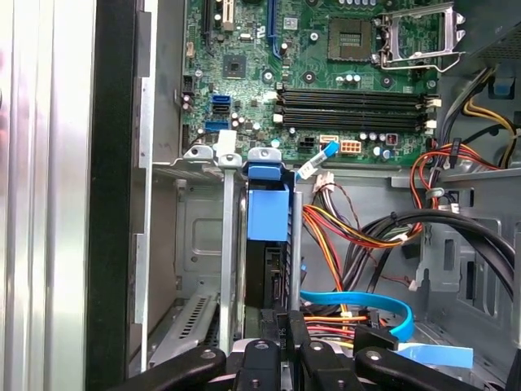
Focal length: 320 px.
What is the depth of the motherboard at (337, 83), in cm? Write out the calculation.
Real span ≈ 24.4 cm
Edge pixels: (183, 83), (436, 83)
Apparent span = 436 − 183 = 253 px
Depth = focal length × real span / apparent span = 320 × 24.4 / 253 = 30.9 cm
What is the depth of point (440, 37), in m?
0.302
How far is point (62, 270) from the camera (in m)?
0.327
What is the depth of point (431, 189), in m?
0.285
